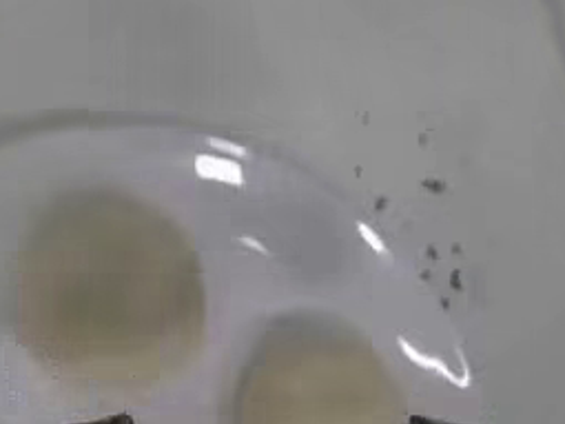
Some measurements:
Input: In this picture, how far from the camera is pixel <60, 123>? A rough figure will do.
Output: 302 millimetres
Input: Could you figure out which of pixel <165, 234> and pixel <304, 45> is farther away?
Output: pixel <304, 45>
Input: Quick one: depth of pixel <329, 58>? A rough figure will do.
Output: 396 millimetres
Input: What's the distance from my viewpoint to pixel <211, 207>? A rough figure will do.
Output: 327 millimetres
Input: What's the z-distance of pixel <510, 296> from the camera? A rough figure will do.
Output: 397 millimetres
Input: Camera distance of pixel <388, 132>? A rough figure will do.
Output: 397 millimetres
